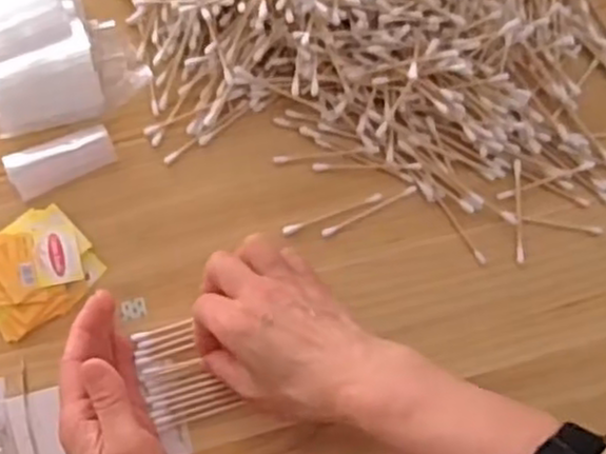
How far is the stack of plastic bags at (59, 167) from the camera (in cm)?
49.0
